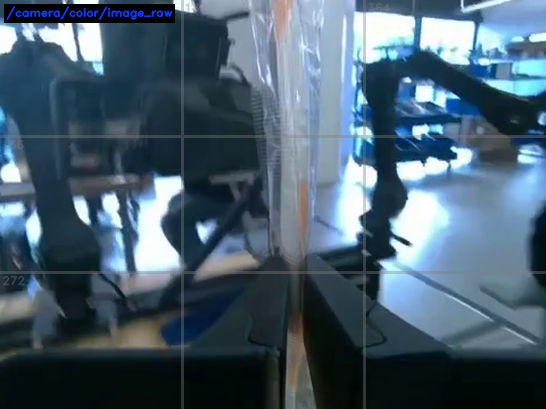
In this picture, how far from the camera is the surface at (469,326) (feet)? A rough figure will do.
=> 6ft
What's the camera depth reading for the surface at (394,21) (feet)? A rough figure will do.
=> 15ft
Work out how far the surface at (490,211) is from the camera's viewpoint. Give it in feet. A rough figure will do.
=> 12ft
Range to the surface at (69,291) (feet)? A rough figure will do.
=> 2ft
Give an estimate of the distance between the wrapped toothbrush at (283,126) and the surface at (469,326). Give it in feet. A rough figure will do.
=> 7ft
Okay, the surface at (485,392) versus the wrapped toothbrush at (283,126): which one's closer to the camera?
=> The surface at (485,392)
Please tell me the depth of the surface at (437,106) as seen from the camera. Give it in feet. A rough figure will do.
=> 16ft
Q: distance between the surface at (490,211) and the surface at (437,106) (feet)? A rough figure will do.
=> 6ft
